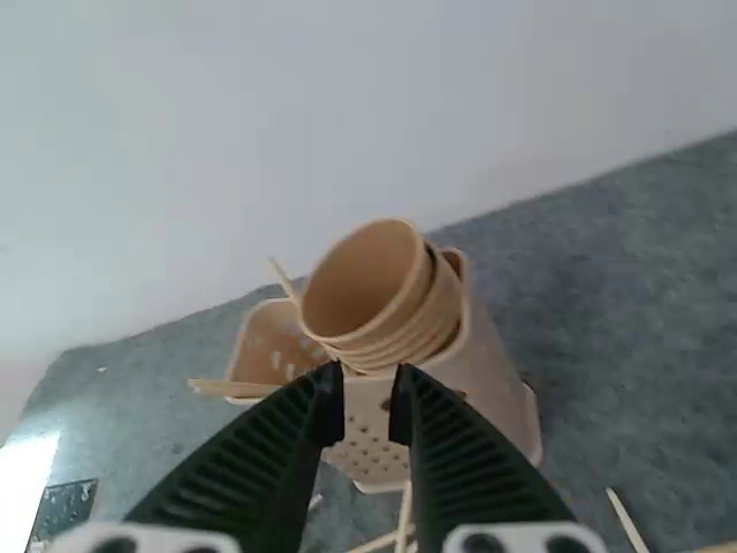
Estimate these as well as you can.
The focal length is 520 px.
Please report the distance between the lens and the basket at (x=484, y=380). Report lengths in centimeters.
Depth: 26.9cm.

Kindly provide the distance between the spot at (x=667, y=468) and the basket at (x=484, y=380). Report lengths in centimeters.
They're about 14.0cm apart.

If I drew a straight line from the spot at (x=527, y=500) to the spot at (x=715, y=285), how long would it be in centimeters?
About 35.9cm.

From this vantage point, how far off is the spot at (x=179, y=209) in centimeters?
It's about 55.9cm away.

